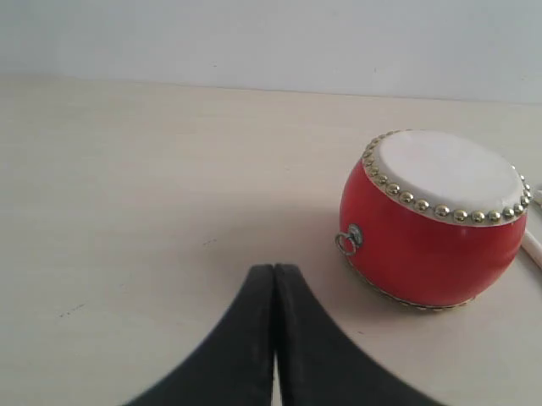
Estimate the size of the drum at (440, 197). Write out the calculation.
Physical size ≈ 14.4 cm
Endpoints: (391, 296), (469, 140)
Size in pixels = √((469 - 391)² + (296 - 140)²) = 174 px
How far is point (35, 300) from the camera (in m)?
0.31
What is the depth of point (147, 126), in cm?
54.3
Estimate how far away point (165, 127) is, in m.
0.55
